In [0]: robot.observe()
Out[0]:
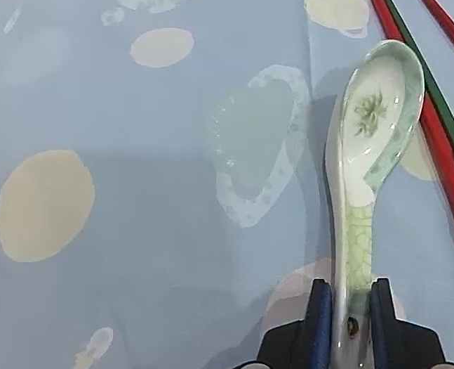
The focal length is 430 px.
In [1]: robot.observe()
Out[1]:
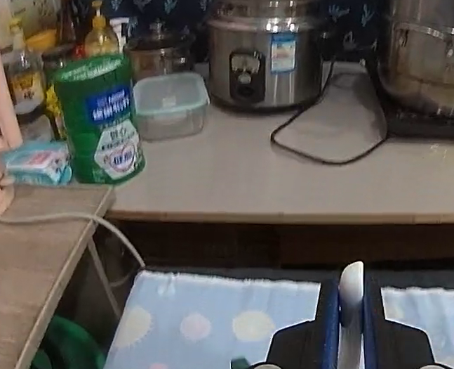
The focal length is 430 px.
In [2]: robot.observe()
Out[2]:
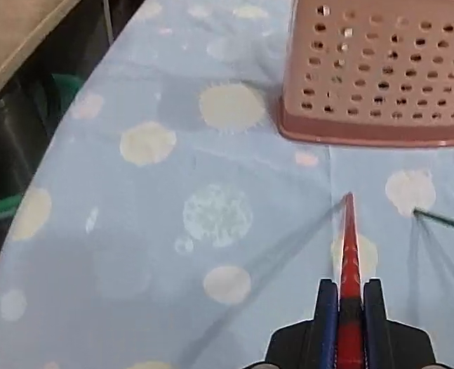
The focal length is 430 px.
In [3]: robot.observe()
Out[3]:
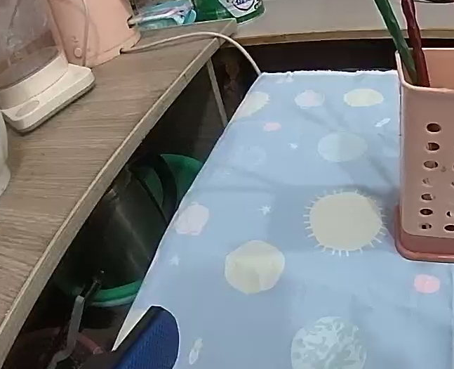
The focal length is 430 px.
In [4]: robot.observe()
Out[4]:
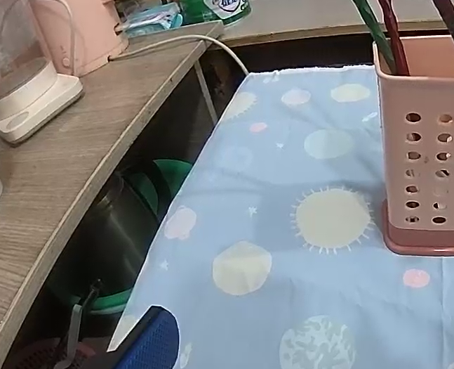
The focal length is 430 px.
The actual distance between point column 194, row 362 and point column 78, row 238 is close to 40.8 centimeters.
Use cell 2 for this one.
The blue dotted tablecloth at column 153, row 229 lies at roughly 30.3 centimeters from the camera.
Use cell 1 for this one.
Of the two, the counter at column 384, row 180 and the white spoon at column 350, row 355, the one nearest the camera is the white spoon.
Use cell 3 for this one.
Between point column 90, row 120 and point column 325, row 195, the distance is 31.8 centimeters.
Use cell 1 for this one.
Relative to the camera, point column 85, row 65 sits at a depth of 64.2 centimeters.
